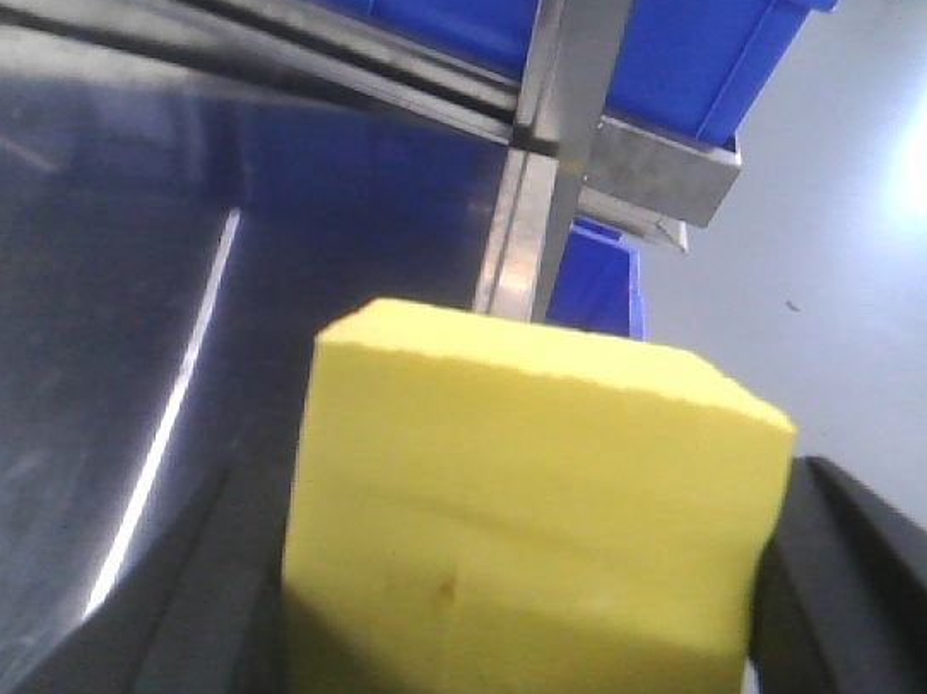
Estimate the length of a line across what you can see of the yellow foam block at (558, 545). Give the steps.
Actual size ≈ 4.9 cm
Edge pixels: (292, 502), (752, 577)
Size in the image = √((752 − 292)² + (577 − 502)²) = 466 px
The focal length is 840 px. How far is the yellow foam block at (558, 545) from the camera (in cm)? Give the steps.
Distance = focal length × actual size / size in the image = 840 × 4.9 / 466 = 8.8 cm
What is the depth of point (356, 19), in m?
0.678
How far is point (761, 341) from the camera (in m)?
2.110
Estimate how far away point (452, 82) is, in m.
0.685
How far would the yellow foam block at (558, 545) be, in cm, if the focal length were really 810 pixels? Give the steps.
Distance = focal length × actual size / size in the image = 810 × 4.9 / 466 = 8.5 cm
